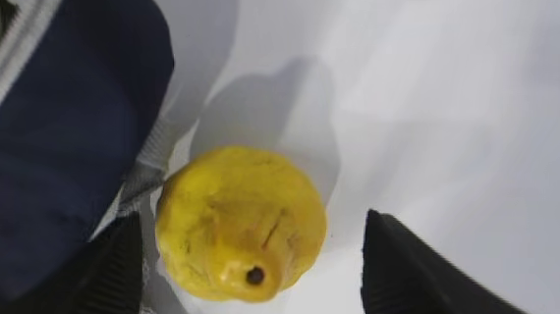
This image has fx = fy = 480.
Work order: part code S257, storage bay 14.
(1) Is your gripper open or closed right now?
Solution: It is open, with a gap between its two fingers.
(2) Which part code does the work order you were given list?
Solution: S257
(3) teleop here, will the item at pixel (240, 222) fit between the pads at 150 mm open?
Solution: yes
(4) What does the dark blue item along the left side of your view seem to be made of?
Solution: It seems to be made of fabric.
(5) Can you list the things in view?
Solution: A yellow fruit-like object, dark blue fabric with a grey strap-like edge, a white surface, and two dark gripper fingers.
